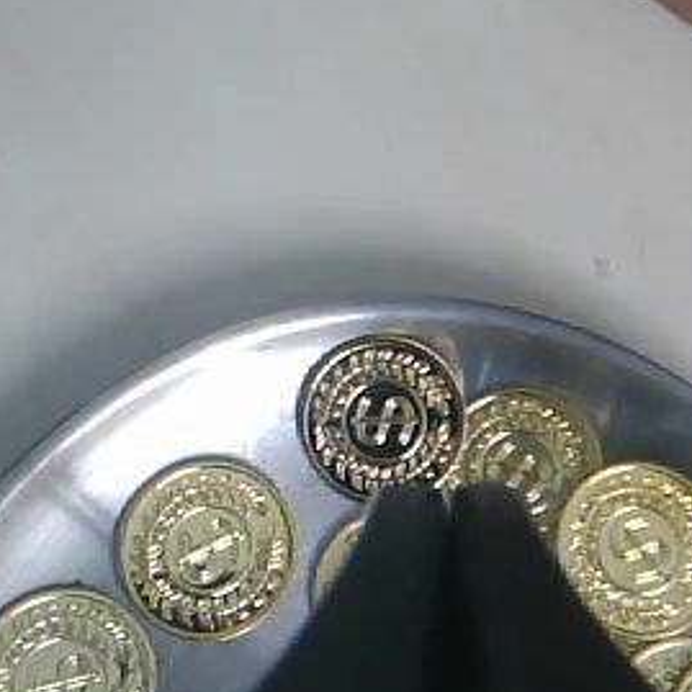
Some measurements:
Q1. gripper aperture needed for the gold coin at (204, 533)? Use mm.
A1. 34 mm wide.

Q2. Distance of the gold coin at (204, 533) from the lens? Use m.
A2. It's roughly 0.253 m from the lens.

